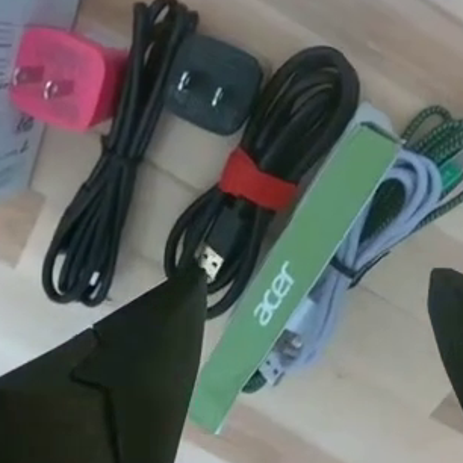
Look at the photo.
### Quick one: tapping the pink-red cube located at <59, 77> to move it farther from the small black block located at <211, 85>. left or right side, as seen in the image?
right

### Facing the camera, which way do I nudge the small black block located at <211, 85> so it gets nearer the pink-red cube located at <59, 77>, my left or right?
right

